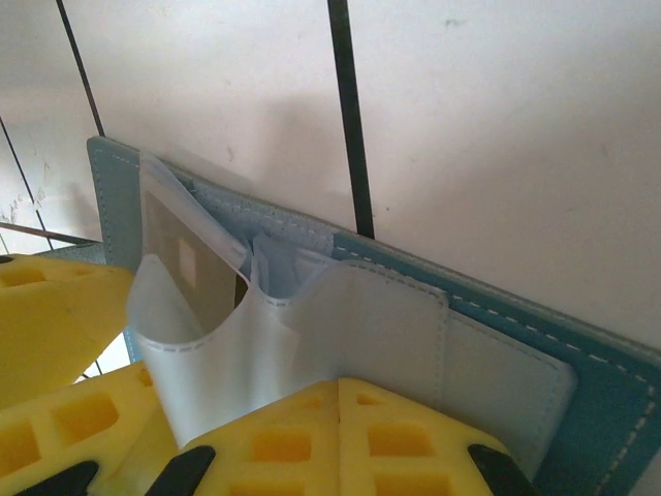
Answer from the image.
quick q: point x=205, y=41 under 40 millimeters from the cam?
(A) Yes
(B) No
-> (B) No
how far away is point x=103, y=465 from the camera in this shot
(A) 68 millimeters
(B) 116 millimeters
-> (A) 68 millimeters
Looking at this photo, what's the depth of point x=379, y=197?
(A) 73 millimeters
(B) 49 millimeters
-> (A) 73 millimeters
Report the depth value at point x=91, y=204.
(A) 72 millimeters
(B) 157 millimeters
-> (B) 157 millimeters
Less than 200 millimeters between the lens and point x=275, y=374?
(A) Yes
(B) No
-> (A) Yes
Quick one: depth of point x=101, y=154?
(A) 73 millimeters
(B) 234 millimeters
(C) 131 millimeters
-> (C) 131 millimeters
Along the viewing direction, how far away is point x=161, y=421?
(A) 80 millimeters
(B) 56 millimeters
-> (A) 80 millimeters
